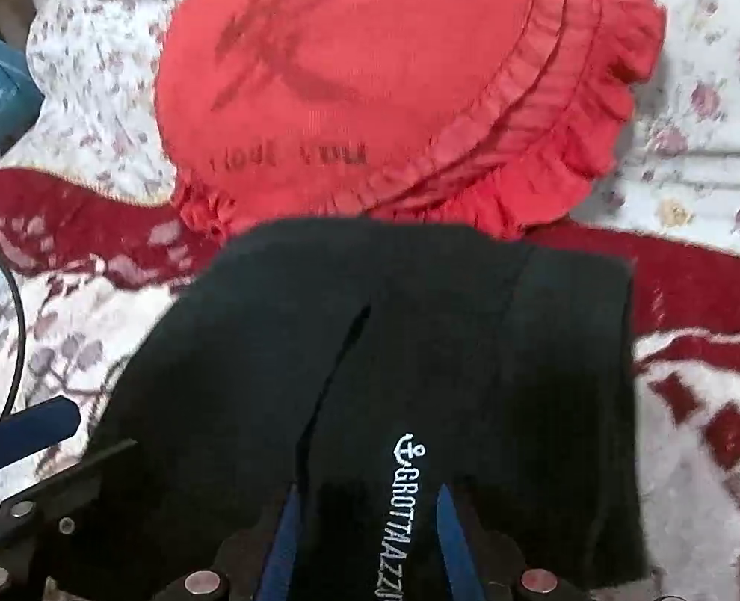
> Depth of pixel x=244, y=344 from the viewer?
16.6 centimetres
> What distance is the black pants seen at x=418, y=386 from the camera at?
14.1 centimetres
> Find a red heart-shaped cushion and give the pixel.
x=395, y=57
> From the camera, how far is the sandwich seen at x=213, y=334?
I can't see the sandwich here.
